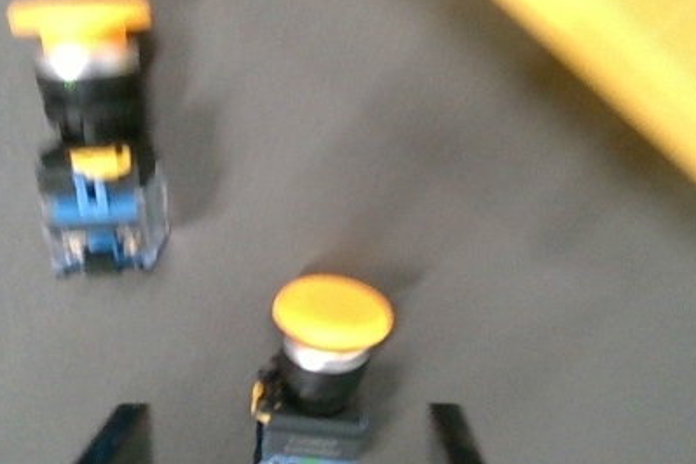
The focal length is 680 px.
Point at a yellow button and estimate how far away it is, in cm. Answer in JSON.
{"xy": [335, 314], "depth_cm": 21.2}
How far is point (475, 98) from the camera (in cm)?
22.6
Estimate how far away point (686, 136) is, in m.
0.20
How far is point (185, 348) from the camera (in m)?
0.25
